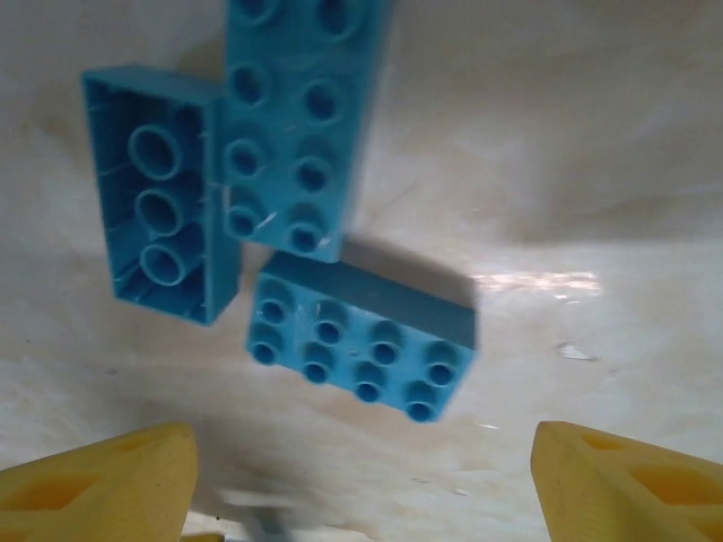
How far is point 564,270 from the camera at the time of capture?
12.2cm

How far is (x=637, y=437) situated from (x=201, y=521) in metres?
0.213

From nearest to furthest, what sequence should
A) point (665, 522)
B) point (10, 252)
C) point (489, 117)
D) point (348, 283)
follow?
point (665, 522), point (489, 117), point (348, 283), point (10, 252)

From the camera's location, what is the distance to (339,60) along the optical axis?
0.293ft

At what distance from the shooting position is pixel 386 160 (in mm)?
117

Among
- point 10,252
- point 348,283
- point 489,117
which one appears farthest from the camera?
point 10,252

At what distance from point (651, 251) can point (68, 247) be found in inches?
7.29

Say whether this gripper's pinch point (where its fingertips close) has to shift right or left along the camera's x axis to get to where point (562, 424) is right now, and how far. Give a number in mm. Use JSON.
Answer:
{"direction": "right", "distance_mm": 39}

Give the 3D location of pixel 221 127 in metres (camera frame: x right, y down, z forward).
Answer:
(-0.032, -0.034, 0.101)

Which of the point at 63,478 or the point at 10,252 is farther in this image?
the point at 10,252

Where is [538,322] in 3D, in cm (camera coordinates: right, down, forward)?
(5.3, 1.4, 13.2)

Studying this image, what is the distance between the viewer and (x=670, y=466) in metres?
0.070

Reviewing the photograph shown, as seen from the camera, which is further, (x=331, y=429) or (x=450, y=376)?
(x=331, y=429)

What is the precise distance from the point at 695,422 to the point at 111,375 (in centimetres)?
21.8

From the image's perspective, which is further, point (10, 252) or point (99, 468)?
point (10, 252)

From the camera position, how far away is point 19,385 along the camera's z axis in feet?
0.684

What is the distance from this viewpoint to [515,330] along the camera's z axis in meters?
0.135

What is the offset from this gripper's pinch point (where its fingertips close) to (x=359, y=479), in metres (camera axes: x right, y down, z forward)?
(-0.001, 0.051, 0.095)

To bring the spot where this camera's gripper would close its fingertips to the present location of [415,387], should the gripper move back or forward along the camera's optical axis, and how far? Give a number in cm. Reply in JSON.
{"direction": "forward", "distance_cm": 3.6}

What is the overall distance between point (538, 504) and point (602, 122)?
0.474 ft

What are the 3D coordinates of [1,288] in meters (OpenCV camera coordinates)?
(-0.144, 0.005, 0.176)

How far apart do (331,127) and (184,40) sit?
0.051 meters

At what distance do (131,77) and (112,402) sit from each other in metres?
0.154

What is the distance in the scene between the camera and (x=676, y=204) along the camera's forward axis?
0.108m

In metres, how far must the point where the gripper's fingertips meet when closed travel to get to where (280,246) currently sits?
0.052

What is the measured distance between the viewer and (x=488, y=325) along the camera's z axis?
13.6 cm

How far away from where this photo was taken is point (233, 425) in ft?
0.617
